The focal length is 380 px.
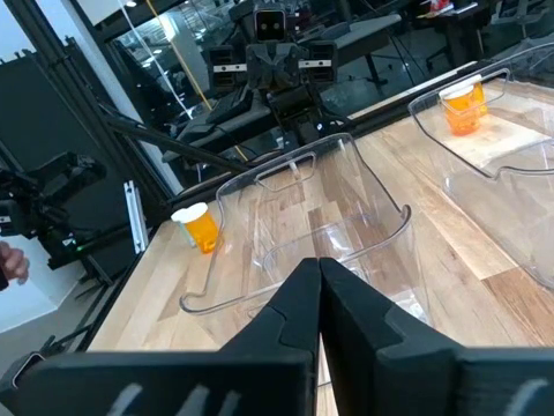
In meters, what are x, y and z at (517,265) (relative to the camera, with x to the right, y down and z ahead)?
(0.189, 0.045, 0.287)

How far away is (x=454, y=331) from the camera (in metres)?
0.262

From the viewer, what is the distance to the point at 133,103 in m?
3.711

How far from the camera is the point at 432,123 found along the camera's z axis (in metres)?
0.617

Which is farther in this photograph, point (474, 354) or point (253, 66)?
point (253, 66)

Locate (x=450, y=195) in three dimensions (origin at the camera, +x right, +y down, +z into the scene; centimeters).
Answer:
(19.9, -1.4, 42.2)

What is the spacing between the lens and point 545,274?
270mm

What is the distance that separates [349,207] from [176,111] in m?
3.685

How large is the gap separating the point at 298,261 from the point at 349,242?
0.212ft

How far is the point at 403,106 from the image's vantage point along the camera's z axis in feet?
2.392

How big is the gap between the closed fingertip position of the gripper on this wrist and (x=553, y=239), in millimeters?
277

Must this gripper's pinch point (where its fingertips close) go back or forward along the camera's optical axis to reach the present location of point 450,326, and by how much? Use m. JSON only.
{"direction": "forward", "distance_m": 0.158}

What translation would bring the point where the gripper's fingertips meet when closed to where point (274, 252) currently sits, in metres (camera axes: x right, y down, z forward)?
(-0.017, 0.039, 0.380)

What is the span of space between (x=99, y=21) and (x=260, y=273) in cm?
405.1

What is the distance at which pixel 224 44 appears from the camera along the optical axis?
0.547 m

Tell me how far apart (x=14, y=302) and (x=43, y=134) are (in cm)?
110.5

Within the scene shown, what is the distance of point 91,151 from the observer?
0.761m

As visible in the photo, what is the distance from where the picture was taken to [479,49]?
9.852 ft

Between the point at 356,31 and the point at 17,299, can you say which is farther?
the point at 17,299

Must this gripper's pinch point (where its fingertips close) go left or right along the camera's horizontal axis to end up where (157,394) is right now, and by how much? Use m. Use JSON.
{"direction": "left", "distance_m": 0.025}

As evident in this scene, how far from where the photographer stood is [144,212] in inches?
30.98

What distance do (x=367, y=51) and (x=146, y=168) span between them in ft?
2.250

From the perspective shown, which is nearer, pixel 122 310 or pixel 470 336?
pixel 470 336

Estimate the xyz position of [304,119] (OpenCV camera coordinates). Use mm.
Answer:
(52, -167, 711)

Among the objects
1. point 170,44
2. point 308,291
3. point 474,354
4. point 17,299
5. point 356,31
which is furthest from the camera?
point 170,44

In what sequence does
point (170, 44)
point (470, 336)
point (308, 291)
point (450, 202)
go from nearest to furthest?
point (308, 291) < point (470, 336) < point (450, 202) < point (170, 44)
